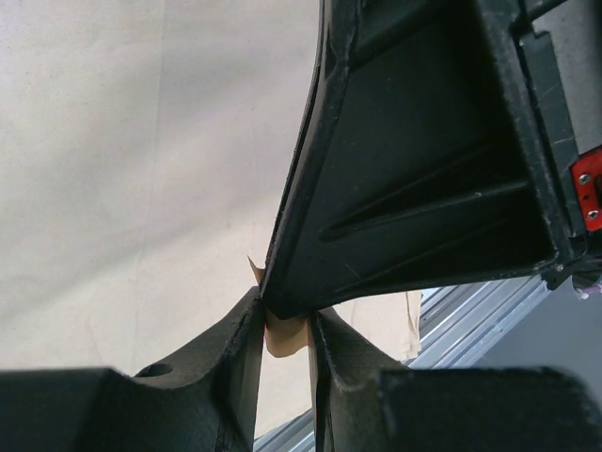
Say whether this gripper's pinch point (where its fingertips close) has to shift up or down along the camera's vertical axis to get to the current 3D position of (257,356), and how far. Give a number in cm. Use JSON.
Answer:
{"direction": "down", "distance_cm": 2.1}

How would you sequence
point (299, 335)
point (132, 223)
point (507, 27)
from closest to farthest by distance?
1. point (507, 27)
2. point (299, 335)
3. point (132, 223)

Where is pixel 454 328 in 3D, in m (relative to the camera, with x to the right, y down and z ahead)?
(0.160, 0.107, 0.394)

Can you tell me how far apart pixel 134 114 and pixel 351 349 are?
0.602 feet

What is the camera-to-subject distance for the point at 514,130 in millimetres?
67

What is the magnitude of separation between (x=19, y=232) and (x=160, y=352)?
111 millimetres

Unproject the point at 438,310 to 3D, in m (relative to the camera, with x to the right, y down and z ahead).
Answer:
(0.136, 0.084, 0.378)

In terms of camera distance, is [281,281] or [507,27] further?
[281,281]

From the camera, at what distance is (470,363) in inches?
16.57

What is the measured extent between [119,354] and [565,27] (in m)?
0.26

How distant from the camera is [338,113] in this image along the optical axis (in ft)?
0.25

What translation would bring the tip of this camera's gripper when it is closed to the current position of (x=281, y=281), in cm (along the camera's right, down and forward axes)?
(0.1, -0.9, -3.8)

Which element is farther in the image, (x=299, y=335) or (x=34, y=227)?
(x=34, y=227)

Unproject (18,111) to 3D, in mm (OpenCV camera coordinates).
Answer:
(-143, -58, 179)

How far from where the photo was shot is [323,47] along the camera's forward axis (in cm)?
6.8

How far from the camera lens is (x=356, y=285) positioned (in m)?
0.11

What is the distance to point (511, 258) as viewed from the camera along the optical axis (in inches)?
3.32

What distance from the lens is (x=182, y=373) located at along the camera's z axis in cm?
6.7

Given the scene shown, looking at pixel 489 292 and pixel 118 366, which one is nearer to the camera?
pixel 118 366

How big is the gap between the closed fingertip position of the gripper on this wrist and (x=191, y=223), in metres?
0.11

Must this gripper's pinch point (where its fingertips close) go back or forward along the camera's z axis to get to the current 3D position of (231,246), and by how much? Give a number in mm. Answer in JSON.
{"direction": "forward", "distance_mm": 101}

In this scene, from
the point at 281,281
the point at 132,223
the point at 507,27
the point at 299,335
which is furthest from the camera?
the point at 132,223

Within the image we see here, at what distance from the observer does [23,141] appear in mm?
183

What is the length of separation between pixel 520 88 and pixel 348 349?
0.06m

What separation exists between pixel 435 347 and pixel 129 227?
12.59 inches

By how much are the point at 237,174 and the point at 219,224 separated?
1.37 inches

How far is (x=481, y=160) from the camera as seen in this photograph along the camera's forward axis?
78 mm
